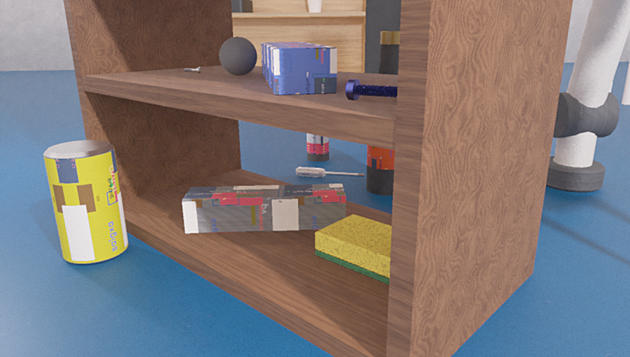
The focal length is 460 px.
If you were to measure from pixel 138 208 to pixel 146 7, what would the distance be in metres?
0.26

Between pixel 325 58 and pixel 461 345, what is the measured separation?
24.7 centimetres

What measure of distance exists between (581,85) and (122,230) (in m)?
0.63

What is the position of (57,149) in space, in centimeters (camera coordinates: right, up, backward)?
(-25.8, 2.9, -46.7)

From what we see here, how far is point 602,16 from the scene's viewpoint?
23.94 inches

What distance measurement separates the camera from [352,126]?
0.29 meters

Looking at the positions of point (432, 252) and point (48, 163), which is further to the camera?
point (48, 163)

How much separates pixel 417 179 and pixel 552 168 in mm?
533

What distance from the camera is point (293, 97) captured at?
0.36 m

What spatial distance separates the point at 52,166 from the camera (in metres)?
0.46

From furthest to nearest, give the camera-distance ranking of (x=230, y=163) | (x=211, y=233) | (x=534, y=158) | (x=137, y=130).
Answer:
1. (x=230, y=163)
2. (x=137, y=130)
3. (x=211, y=233)
4. (x=534, y=158)

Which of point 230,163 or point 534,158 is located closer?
point 534,158

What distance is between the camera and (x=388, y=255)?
1.346ft

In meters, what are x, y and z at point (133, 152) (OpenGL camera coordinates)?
(-0.244, 0.035, -0.624)

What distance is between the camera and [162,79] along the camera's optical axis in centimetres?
49.6

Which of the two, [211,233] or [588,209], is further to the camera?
[588,209]

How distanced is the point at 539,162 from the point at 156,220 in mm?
422

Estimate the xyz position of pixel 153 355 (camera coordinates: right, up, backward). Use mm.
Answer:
(-123, -134, -353)

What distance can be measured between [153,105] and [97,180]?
19.2cm

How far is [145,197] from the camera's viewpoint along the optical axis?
0.64 m

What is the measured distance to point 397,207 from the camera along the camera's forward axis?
0.28m

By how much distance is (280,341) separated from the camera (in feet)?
1.21

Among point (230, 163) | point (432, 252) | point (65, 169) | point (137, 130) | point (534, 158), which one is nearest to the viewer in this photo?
point (432, 252)
